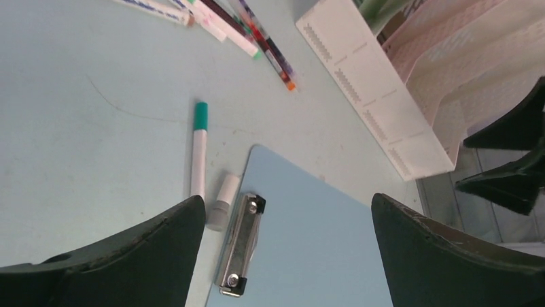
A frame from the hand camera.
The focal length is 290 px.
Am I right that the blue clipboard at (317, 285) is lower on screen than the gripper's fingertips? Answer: Yes.
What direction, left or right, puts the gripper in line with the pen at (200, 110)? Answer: That's left.
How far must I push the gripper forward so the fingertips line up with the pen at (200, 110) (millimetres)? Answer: Close to 146 mm.
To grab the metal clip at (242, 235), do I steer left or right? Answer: Looks like left.
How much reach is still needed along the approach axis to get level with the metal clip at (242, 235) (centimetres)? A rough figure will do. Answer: Still 5 cm.
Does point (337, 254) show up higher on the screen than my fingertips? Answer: No.
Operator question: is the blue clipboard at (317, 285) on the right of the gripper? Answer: yes
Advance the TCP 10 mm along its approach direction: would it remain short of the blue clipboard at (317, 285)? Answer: yes
